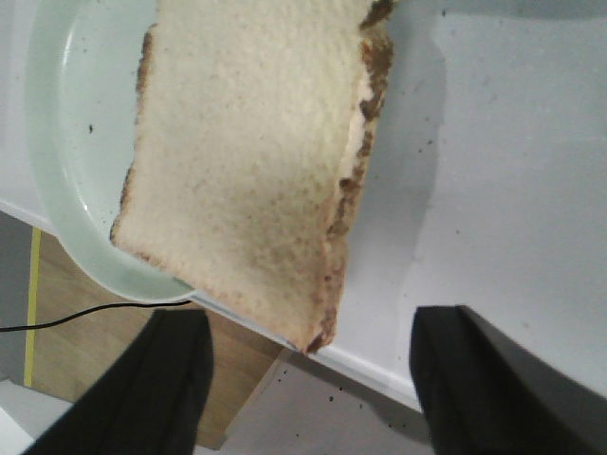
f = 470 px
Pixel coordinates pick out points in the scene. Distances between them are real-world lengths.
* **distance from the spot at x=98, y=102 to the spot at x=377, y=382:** 0.206 meters
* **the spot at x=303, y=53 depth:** 0.150 meters
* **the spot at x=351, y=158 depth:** 0.145 meters
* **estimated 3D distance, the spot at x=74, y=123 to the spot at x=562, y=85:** 0.248 meters
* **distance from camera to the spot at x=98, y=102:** 0.261 meters
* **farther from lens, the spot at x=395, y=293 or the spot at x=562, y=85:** the spot at x=395, y=293
